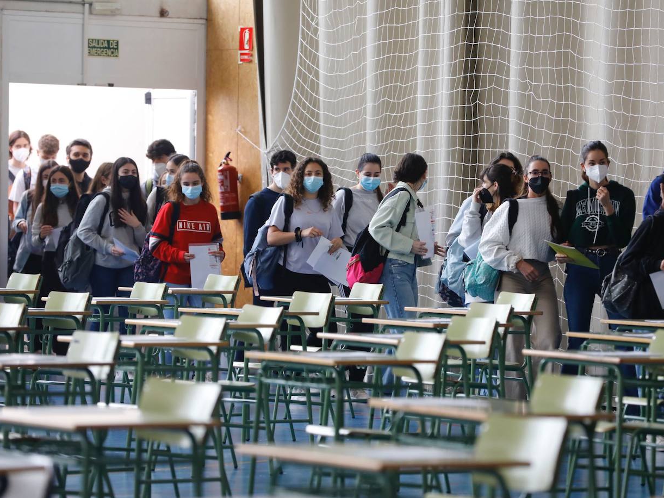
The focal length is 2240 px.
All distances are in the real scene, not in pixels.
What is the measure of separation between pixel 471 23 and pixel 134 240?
11.9 ft

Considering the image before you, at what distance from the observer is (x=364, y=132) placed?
70.0ft

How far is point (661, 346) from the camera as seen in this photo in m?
10.4

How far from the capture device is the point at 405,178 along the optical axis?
16.4 m

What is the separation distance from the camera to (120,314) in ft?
64.1

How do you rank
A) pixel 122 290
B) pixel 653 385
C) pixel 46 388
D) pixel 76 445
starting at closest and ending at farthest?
pixel 76 445
pixel 653 385
pixel 46 388
pixel 122 290

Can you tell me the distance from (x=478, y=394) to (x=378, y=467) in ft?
34.0

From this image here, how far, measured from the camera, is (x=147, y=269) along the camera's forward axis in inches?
740

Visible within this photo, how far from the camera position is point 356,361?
30.8 ft

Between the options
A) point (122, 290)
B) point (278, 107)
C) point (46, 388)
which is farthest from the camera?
point (278, 107)

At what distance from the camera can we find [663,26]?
16.5 metres

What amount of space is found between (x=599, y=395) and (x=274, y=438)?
20.7ft

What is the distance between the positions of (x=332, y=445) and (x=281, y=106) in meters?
16.5

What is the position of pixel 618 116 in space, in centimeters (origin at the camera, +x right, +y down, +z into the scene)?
(216, -100, 1697)

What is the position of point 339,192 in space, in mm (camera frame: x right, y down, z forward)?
(56, -449, 17872)

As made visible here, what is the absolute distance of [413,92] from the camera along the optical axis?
20742mm

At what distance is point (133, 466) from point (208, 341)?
910 millimetres

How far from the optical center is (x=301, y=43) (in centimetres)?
2312

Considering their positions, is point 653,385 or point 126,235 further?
point 126,235

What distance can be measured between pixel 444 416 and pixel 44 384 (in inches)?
288

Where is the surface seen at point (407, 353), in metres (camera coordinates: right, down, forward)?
(0.35, 0.48, 10.25)

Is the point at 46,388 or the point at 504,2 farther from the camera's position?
the point at 504,2
